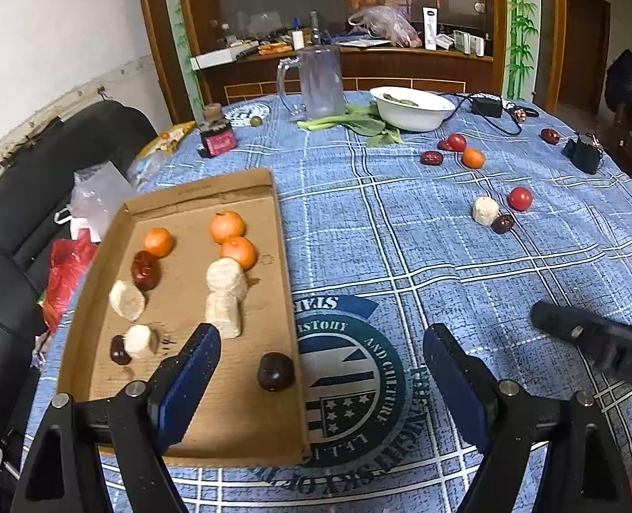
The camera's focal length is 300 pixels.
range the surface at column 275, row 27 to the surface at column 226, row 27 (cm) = 26.6
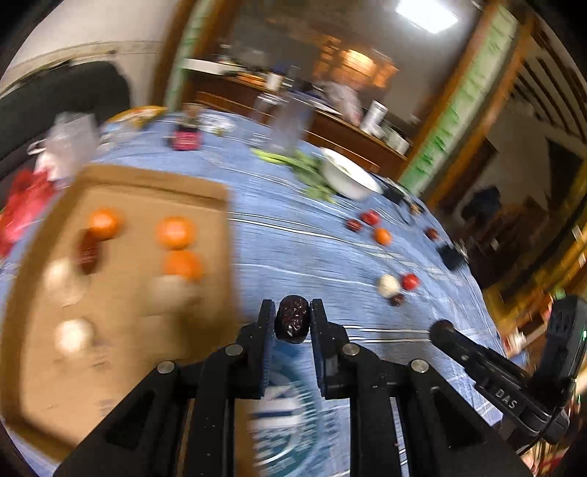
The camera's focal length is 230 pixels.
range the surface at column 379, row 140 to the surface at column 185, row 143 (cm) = 87.0
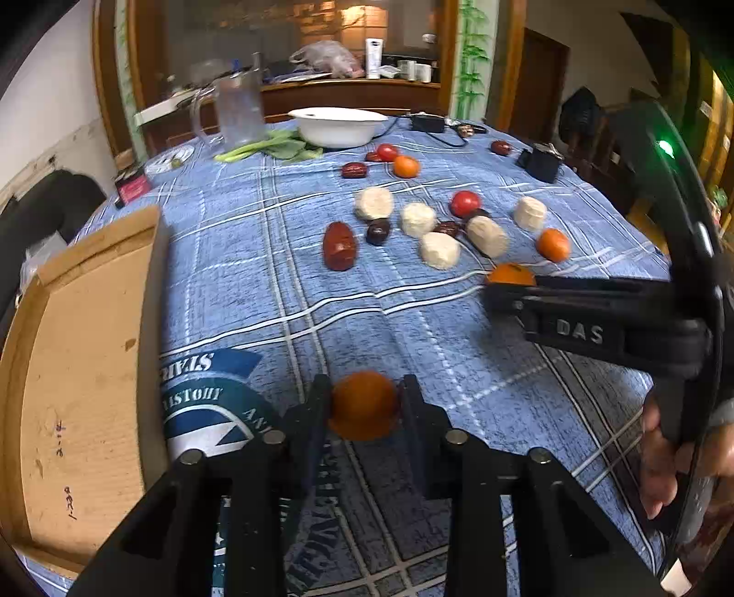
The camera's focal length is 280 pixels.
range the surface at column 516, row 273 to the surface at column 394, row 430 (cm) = 12.5
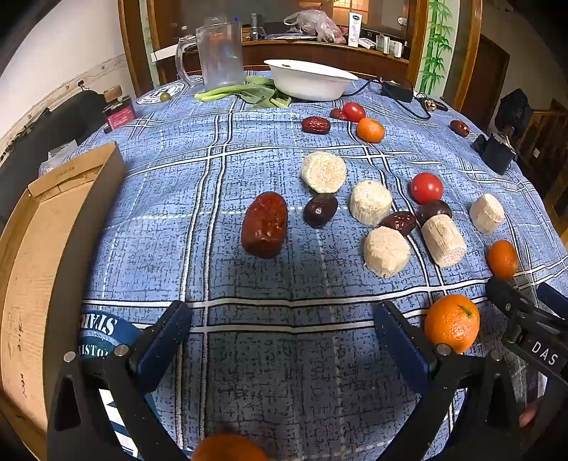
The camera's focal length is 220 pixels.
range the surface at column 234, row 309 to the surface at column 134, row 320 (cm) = 6.5
